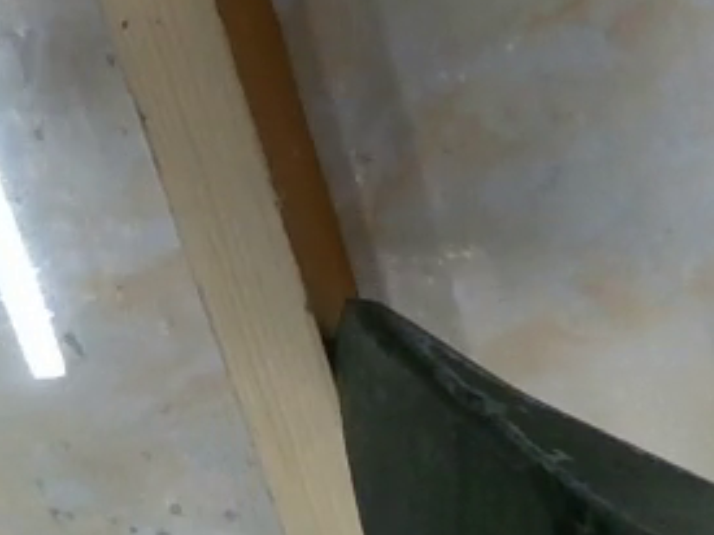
Would the surface at (71,427) be more than 50 cm from the camera in this shot? Reply YES or NO.
NO
Where along the depth axis is the surface at (525,9), counting from the camera?
around 14 cm
Camera-to-surface at (640,250) range?
around 16 cm
Distance of the surface at (473,50) relative to the surface at (466,312)?
around 4 cm
camera to the surface at (242,442) distance pls
around 19 cm
Can you tell how far the surface at (660,50) is from the camera?
around 14 cm
Estimate, in the real 3D scene, the distance from the surface at (242,442) to the surface at (71,427).
around 3 cm
